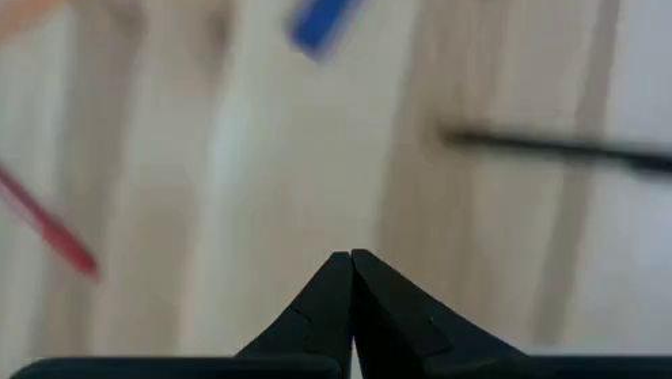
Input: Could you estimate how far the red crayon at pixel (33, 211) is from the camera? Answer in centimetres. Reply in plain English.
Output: The camera is separated from the red crayon at pixel (33, 211) by 20.3 centimetres.
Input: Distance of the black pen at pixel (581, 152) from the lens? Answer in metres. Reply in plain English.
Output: The range from the camera to the black pen at pixel (581, 152) is 0.216 metres.
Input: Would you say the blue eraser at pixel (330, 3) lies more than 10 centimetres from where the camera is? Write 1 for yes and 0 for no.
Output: 1
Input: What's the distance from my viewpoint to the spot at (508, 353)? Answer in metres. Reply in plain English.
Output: From where the picture was taken, the spot at (508, 353) is about 0.060 metres away.
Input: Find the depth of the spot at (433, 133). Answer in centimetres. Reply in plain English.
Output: The camera is separated from the spot at (433, 133) by 21.3 centimetres.
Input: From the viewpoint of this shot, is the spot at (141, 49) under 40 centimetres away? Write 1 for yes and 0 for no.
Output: 1
